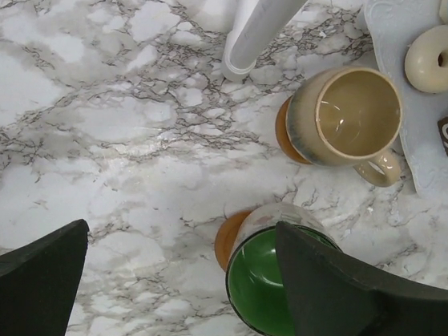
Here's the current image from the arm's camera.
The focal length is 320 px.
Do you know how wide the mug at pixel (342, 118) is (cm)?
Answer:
10.8 centimetres
